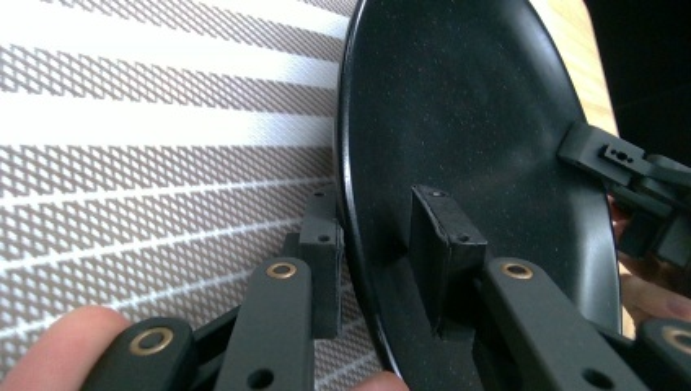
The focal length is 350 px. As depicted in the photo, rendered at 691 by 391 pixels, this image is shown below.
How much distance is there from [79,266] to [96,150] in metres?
0.027

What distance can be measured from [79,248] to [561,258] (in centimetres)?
21.4

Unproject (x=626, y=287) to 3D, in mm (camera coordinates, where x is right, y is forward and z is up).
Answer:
(175, 216, -57)

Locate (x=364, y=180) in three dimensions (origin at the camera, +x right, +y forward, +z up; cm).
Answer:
(0.6, 9.8, 0.4)

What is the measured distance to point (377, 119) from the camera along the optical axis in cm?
11.5

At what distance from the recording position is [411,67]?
0.147 meters

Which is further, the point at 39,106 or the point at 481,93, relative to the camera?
the point at 481,93

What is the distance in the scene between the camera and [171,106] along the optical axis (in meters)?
0.098

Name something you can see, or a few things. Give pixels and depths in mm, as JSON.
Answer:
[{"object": "mat", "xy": [165, 123], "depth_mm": 96}]

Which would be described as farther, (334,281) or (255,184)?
(255,184)

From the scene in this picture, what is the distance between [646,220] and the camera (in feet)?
0.689

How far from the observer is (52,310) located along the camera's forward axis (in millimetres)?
75

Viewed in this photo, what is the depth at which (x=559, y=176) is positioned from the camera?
0.675 ft

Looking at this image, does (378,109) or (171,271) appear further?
(378,109)

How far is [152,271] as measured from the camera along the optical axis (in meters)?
0.088

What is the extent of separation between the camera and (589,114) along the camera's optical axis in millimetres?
370

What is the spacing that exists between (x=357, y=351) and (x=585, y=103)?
38.9cm
